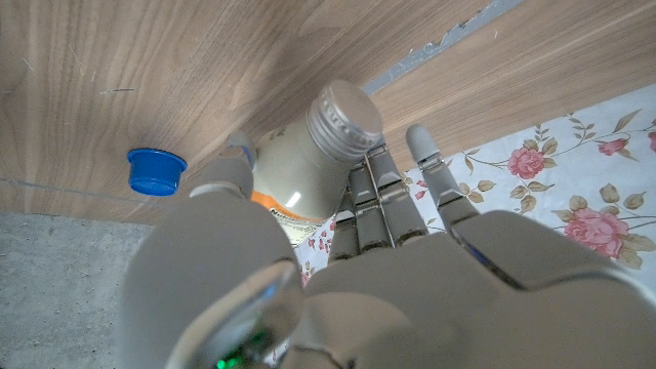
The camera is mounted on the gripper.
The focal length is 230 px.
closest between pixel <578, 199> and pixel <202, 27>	pixel <202, 27>
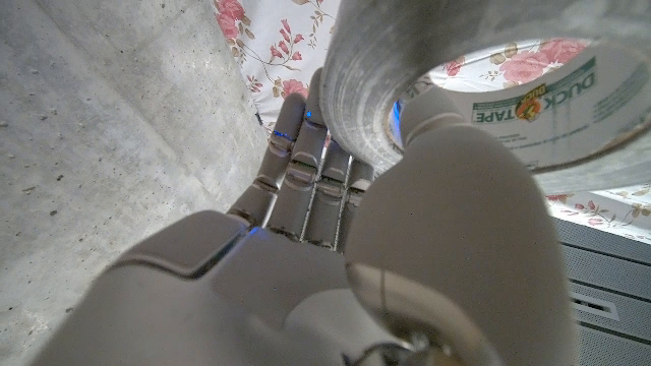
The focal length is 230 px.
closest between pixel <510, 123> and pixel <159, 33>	pixel <510, 123>
